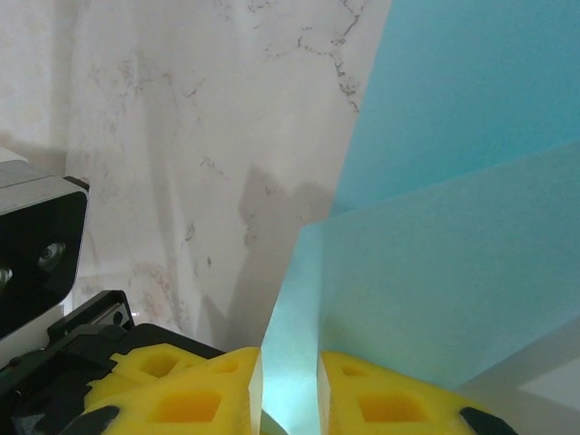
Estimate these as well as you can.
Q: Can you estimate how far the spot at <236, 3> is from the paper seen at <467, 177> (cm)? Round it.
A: 14 centimetres
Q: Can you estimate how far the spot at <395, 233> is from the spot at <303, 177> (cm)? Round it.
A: 5 centimetres
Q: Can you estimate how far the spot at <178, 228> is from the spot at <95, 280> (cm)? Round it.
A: 23 centimetres
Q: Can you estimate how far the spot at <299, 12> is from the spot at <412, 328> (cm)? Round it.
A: 11 centimetres
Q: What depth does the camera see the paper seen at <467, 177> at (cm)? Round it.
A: 7 centimetres
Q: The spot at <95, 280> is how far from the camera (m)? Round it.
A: 0.38 metres
